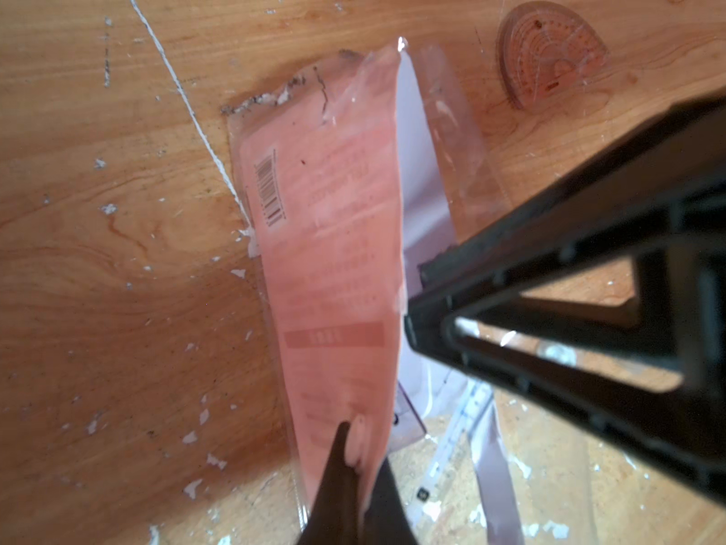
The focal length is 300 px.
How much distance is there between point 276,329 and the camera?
13.0 cm

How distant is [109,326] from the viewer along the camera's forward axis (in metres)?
0.114

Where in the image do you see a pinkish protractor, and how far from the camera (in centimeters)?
[552, 62], 19.9 centimeters

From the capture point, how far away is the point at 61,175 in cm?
11.6

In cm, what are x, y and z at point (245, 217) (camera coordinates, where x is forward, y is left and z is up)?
(13.3, 5.2, 2.3)

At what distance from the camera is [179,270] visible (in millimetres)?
123

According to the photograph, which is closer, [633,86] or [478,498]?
[478,498]

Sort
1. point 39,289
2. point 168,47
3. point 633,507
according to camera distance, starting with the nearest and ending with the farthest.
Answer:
point 39,289, point 168,47, point 633,507

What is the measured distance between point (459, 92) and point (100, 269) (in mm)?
194

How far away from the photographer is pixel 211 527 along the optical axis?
11.6 cm

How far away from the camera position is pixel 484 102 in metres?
0.179

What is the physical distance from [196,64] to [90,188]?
2.71 inches

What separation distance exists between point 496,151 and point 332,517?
7.09 inches

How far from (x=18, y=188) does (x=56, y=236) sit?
2.2 centimetres

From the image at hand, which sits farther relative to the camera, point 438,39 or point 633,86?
point 633,86

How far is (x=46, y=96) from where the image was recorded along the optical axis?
118 mm

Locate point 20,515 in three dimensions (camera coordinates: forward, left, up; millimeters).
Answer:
(101, 115, -76)

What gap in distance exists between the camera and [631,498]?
16.9 cm
